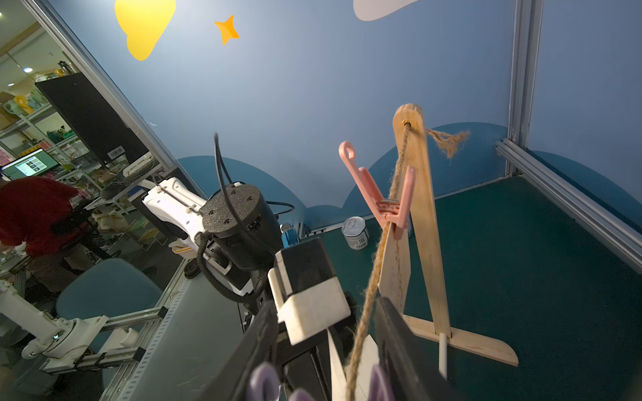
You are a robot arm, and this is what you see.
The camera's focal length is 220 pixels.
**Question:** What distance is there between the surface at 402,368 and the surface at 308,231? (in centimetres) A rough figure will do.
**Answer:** 81 cm

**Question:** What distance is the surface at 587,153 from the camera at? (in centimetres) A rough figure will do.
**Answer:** 47 cm

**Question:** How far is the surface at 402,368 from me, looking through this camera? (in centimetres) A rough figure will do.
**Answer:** 6 cm

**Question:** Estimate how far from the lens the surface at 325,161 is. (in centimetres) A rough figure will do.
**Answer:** 72 cm

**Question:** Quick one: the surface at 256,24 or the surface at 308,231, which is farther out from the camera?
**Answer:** The surface at 308,231

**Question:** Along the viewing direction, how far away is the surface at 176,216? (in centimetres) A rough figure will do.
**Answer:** 35 cm

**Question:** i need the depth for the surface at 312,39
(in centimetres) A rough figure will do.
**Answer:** 55 cm

